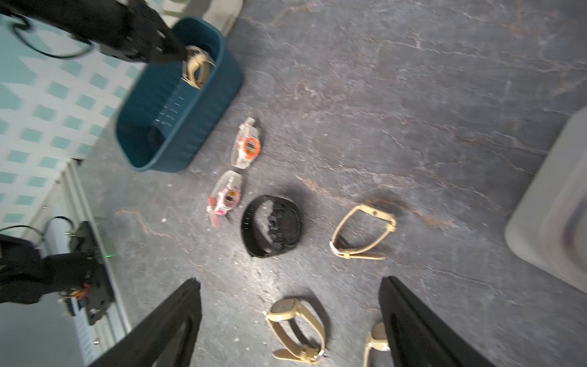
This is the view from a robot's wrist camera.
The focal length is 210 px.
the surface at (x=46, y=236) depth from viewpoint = 20.8 inches.
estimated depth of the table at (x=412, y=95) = 9.7 inches.
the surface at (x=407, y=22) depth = 10.5 inches.
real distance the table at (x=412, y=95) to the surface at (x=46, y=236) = 33.8 inches.
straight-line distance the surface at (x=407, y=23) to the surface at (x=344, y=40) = 3.2 inches.
